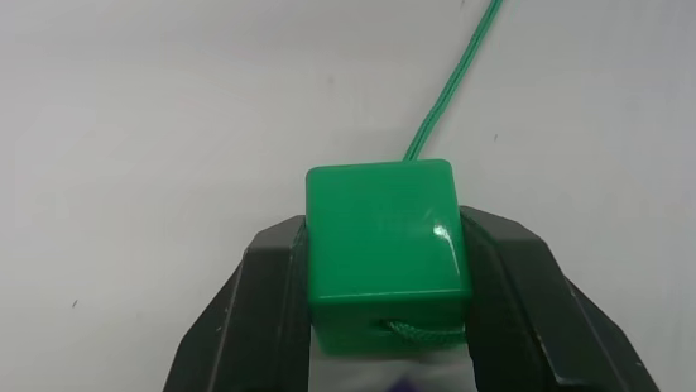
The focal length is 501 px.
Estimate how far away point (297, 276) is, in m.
0.076
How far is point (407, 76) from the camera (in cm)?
13.5
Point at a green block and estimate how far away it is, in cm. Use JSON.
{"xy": [382, 248], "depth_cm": 8.5}
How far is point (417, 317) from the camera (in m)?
0.086
